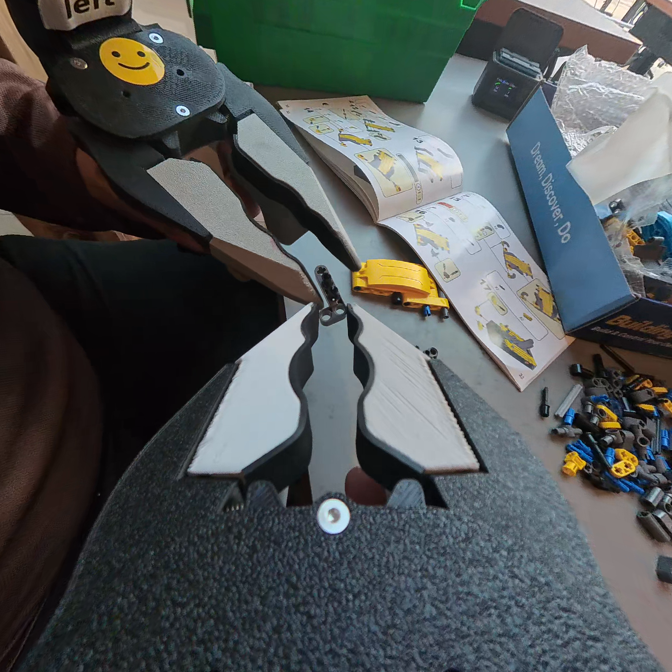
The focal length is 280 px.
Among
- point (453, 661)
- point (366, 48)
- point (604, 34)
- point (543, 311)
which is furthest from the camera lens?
point (604, 34)

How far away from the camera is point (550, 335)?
0.243 metres

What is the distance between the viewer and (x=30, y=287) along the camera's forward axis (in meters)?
0.208

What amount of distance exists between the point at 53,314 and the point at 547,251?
437 millimetres

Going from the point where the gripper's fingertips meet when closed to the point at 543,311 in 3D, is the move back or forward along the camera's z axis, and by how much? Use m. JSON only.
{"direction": "forward", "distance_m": 0.101}

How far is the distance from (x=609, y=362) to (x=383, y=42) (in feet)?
1.291

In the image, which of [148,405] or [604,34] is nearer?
[148,405]

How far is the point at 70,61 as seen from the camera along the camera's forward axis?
12.3 cm

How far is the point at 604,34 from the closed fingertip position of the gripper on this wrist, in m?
0.817

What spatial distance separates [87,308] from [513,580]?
0.356m

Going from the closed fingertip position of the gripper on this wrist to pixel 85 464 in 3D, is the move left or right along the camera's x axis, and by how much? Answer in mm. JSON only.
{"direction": "left", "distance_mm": 179}

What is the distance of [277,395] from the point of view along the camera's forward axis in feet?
0.271

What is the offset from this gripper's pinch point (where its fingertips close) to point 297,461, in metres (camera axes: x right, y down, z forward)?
(-0.009, 0.046, -0.081)

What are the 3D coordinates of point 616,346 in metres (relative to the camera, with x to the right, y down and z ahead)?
(0.252, 0.010, 0.253)

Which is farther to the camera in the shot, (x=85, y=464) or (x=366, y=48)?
(x=366, y=48)

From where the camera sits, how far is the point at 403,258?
0.806 feet

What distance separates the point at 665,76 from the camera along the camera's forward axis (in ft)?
0.590

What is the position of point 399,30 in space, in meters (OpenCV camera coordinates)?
(0.067, -0.323, 0.299)

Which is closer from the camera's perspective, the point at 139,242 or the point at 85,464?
the point at 85,464

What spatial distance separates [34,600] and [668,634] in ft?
1.207

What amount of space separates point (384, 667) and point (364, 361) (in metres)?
0.073

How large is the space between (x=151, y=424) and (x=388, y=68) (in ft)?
1.523

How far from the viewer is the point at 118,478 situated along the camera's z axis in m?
0.224

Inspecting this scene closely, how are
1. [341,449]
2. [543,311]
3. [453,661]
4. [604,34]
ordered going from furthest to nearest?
[604,34] > [543,311] > [341,449] > [453,661]

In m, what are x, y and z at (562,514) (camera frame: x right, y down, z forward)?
(0.045, 0.035, 0.056)

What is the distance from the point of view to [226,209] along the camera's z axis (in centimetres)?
13.7

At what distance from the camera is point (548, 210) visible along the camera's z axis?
0.944ft
